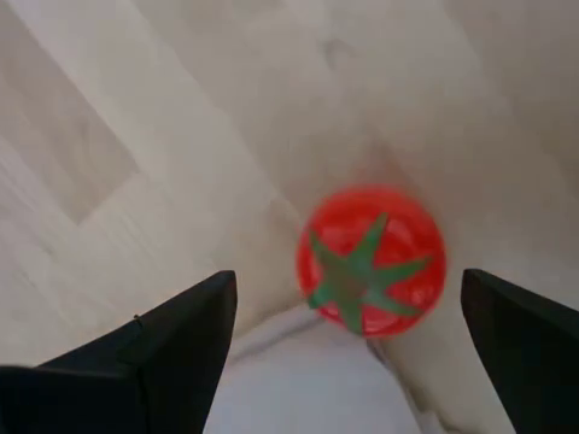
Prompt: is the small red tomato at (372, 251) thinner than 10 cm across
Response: Yes

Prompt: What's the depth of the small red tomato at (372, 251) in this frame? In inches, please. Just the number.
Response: 4.9

